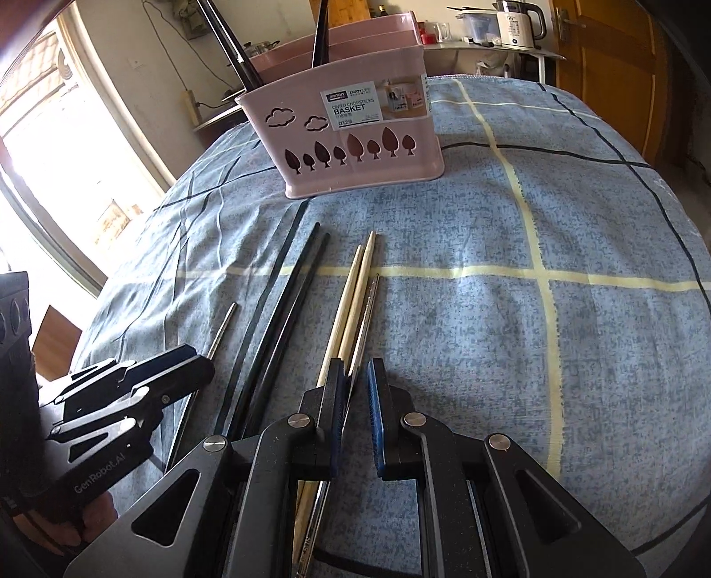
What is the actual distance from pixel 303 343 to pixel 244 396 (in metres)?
0.046

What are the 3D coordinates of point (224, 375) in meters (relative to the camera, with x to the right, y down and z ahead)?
(-0.079, 0.047, 0.150)

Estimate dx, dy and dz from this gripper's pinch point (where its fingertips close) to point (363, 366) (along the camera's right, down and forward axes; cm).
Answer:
(0.3, -0.4, 0.1)

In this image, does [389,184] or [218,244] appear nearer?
[389,184]

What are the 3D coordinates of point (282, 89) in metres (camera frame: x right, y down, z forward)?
(-0.051, -0.150, 0.149)

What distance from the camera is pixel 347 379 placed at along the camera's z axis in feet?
0.417

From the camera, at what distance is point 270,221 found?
219mm

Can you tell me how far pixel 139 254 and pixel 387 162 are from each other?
1.158ft

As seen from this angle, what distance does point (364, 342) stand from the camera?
137 millimetres

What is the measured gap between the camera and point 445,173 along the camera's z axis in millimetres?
193

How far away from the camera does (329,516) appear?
93mm

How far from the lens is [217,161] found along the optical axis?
40.0cm

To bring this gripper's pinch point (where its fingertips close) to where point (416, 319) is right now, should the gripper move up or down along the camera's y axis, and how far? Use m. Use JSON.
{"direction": "up", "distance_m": 0.026}

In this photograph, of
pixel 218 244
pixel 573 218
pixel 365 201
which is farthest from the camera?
pixel 218 244

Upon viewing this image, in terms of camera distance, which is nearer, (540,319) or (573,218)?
(540,319)

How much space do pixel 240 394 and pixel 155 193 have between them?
1.602m

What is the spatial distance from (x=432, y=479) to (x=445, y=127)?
307mm

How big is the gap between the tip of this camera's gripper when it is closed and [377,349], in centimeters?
1.6

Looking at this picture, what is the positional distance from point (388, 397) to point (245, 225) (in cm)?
20.6

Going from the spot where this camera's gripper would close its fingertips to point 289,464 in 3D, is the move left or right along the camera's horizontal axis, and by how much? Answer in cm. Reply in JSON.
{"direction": "left", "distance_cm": 1.8}

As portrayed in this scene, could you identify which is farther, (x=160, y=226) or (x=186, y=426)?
(x=160, y=226)

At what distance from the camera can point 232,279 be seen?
7.59 inches

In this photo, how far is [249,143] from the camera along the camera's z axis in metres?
0.405

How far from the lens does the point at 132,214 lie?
2.744 meters

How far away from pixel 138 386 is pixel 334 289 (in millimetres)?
129

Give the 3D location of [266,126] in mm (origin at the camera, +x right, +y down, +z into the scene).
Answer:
(-70, -137, 180)

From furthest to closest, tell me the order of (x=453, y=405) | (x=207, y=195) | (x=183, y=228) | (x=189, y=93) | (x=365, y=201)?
(x=189, y=93) → (x=207, y=195) → (x=183, y=228) → (x=365, y=201) → (x=453, y=405)
